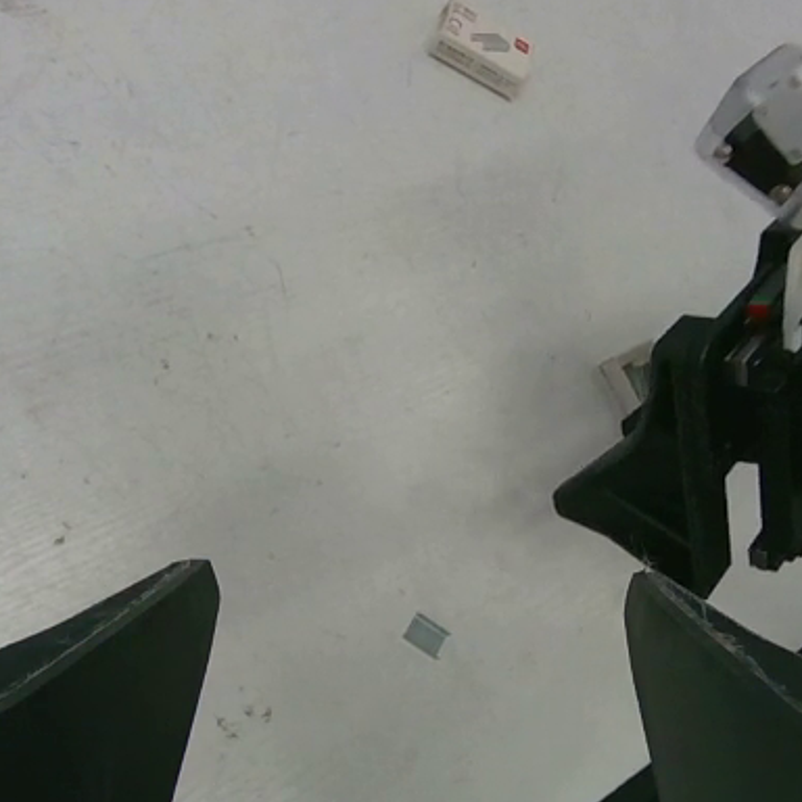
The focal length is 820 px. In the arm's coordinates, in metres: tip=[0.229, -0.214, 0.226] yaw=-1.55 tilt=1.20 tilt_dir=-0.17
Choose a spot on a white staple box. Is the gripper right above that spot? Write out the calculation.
White staple box: at (485, 46)
Spot straight below the gripper: (218, 658)
Gap right in the image ≈ 0.108 m
Gap up in the image ≈ 0.321 m
Image right, in the arm's axes = (cos(yaw), sin(yaw)) = (cos(-1.55), sin(-1.55)) = (0.021, -1.000)
Image up, in the arm's axes = (-sin(yaw), cos(yaw)) = (1.000, 0.021)
Move = gap right * image right + gap up * image up = 0.108 * (0.021, -1.000) + 0.321 * (1.000, 0.021) = (0.323, -0.101) m
Target = tip + move = (0.229, -0.214) + (0.323, -0.101) = (0.552, -0.315) m
Distance to move = sqrt(0.323^2 + (-0.101)^2) = 0.338 m
Lined up (within 0.02 m)? 0.338 >= 0.02, so no
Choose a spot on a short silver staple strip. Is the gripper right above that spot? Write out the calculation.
Short silver staple strip: at (431, 635)
Spot straight below the gripper: (218, 658)
Gap right in the image ≈ 0.094 m
Gap up in the image ≈ 0.014 m
Image right, in the arm's axes = (cos(yaw), sin(yaw)) = (cos(-1.55), sin(-1.55)) = (0.021, -1.000)
Image up, in the arm's axes = (-sin(yaw), cos(yaw)) = (1.000, 0.021)
Move = gap right * image right + gap up * image up = 0.094 * (0.021, -1.000) + 0.014 * (1.000, 0.021) = (0.016, -0.094) m
Target = tip + move = (0.229, -0.214) + (0.016, -0.094) = (0.245, -0.308) m
Distance to move = sqrt(0.016^2 + (-0.094)^2) = 0.095 m
Lined up (within 0.02 m)? 0.095 >= 0.02, so no
